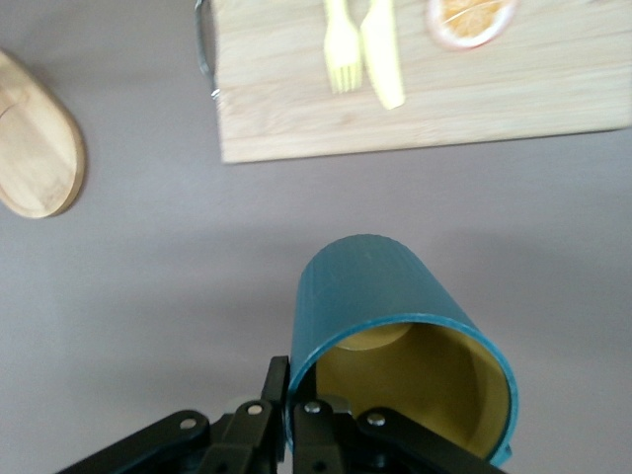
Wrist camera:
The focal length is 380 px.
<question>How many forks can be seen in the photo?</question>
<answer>One fork</answer>
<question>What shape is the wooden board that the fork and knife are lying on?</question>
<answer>The board looks rectangular.</answer>
<question>I'd like the distance from the camera to point x=436, y=339.</question>
<answer>8.3 inches, roughly.</answer>
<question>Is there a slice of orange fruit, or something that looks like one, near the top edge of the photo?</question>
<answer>Yes, what looks like an orange slice is partly visible near the top edge.</answer>
<question>Estimate the distance between the camera and the teal cup near x=380, y=301.</question>
<answer>Approximately 5.3 inches.</answer>
<question>what is distance of point x=490, y=237 to the camera</question>
<answer>Around 12.6 inches.</answer>
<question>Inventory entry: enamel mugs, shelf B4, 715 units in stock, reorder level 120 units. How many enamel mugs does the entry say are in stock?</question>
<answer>The entry says 715 units are in stock.</answer>
